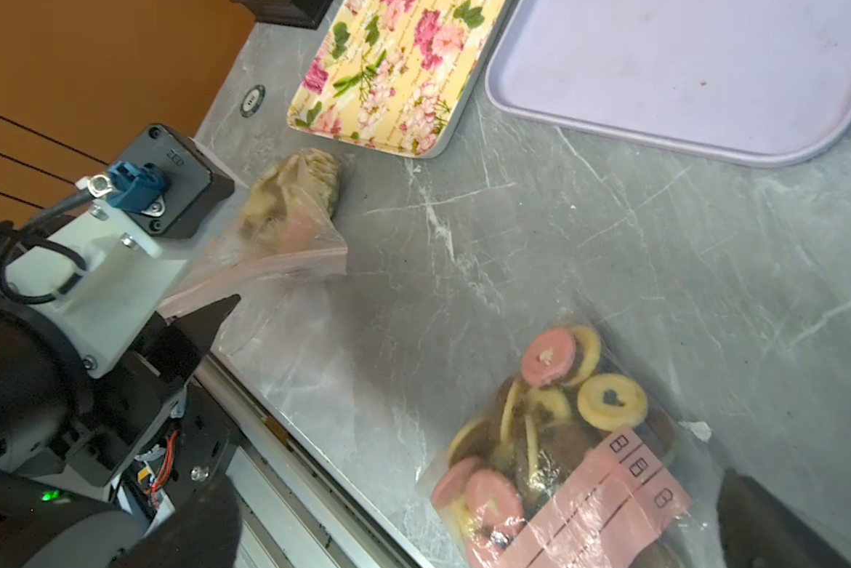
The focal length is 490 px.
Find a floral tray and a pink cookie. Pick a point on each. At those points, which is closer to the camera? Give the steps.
Floral tray: at (381, 94), depth ≈ 42.8 cm
Pink cookie: at (550, 358), depth ≈ 24.0 cm
Comparison: 24.0 < 42.8
Answer: pink cookie
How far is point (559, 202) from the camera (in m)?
0.300
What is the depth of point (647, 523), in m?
0.188
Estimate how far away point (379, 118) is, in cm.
41.8
